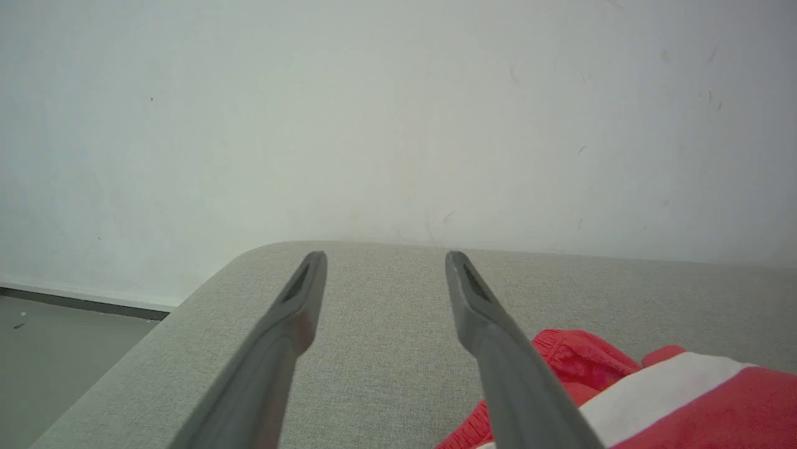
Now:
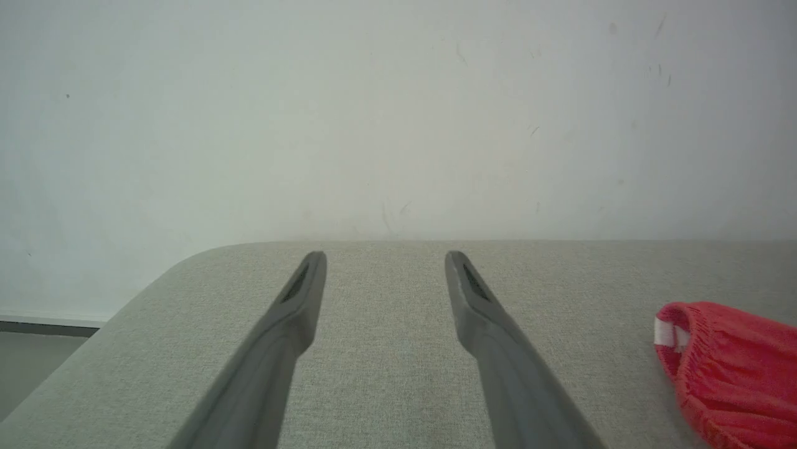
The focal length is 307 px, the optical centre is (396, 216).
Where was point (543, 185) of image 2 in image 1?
[586, 202]
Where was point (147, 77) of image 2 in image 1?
[226, 86]
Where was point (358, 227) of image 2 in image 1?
[402, 233]
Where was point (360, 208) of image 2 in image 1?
[406, 214]
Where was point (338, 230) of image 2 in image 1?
[383, 234]
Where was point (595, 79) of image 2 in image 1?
[644, 103]
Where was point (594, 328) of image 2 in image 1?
[638, 339]
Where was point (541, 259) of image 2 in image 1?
[585, 273]
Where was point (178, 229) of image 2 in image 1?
[237, 223]
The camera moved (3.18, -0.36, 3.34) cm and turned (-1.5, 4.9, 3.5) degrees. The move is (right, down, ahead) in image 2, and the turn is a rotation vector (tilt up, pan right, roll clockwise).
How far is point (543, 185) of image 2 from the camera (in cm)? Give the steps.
Match in image 1: (586, 202)
Lens distortion: small
Corrected for the turn = (586, 202) rotated by (1.5, -4.9, -3.5) degrees = (550, 184)
Shift in x = 550 - 543 = 7 px, too small to triangulate
Depth by eye: about 50.4 cm
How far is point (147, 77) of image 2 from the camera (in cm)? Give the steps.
Match in image 1: (226, 86)
Lens distortion: too large to triangulate
Depth by eye: about 44.8 cm
